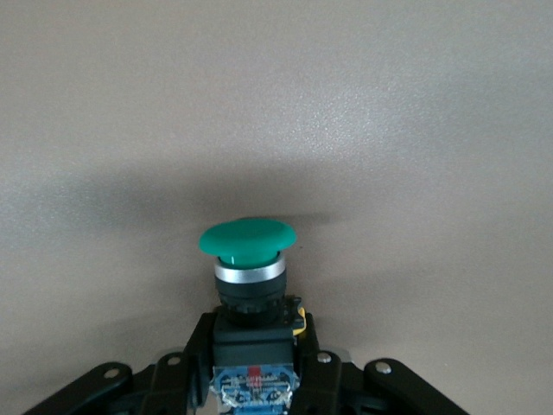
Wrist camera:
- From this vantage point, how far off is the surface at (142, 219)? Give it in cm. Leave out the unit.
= 15.5
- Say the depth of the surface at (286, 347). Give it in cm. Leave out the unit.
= 13.7
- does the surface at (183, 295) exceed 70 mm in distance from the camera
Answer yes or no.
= Yes.
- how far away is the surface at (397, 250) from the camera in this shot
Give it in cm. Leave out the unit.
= 15.7
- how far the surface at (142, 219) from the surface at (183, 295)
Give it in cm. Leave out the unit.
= 4.1
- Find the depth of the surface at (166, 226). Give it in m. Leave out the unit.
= 0.155
